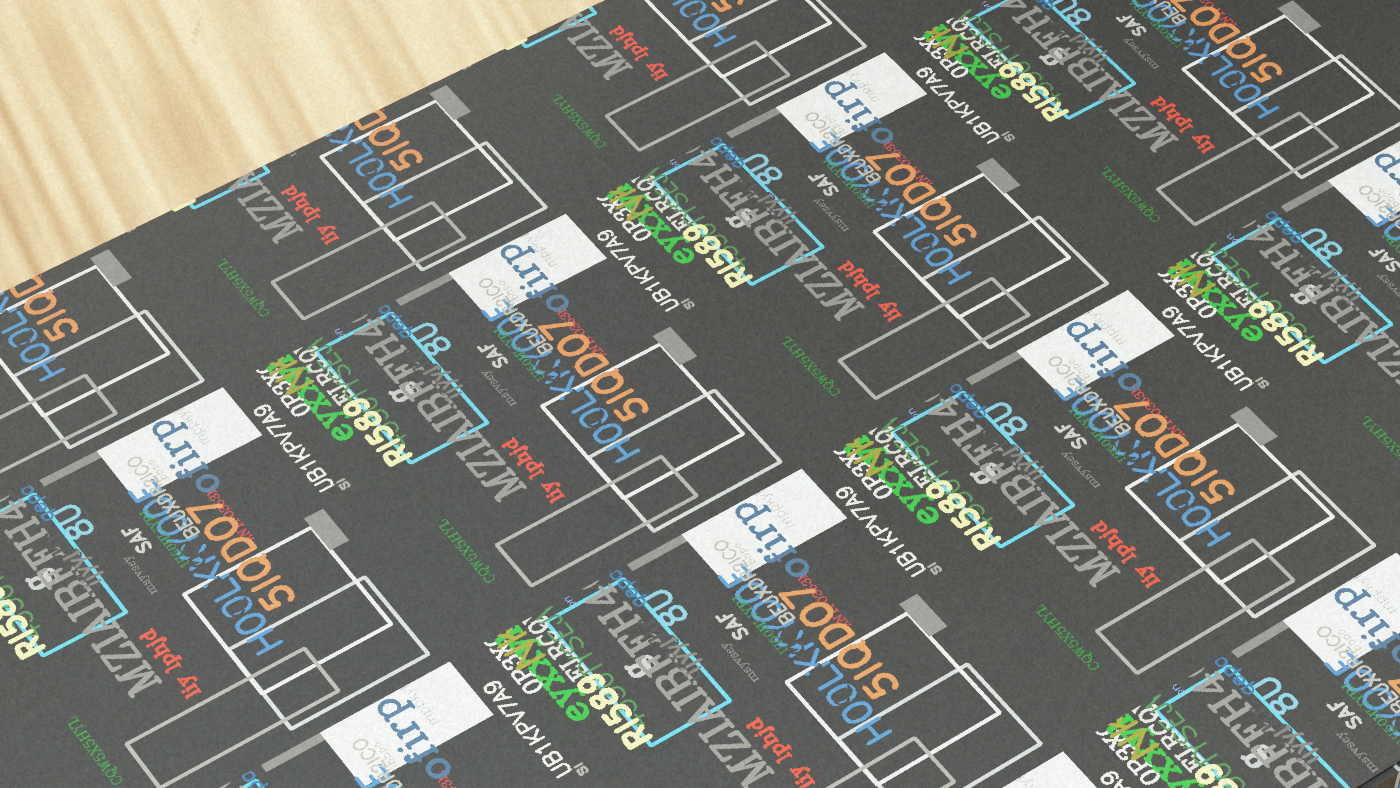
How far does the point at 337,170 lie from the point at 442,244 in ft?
0.07

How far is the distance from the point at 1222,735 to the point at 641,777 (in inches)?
2.85

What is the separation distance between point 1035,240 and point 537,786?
11.2 cm

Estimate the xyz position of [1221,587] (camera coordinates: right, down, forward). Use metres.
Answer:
(0.067, 0.025, 0.541)

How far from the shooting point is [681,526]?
54.6cm

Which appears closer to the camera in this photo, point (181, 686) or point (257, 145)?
point (181, 686)

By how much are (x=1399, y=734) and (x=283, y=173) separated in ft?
0.56

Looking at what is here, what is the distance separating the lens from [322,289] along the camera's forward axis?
57.1cm

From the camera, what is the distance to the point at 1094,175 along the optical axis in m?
0.59

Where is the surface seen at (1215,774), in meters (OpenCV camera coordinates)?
(0.064, 0.047, 0.522)

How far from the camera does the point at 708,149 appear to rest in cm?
58.9

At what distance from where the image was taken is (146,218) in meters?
0.60

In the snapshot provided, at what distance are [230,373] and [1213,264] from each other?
0.13 meters

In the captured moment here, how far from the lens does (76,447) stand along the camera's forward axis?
1.814ft

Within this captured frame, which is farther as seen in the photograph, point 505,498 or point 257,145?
point 257,145

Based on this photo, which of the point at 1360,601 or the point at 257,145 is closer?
the point at 1360,601

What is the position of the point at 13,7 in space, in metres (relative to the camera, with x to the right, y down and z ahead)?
(-0.101, -0.057, 0.625)

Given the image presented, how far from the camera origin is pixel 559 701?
1.732ft

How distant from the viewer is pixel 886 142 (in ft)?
1.94

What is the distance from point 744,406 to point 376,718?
0.07 meters

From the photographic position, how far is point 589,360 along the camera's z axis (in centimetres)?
56.4
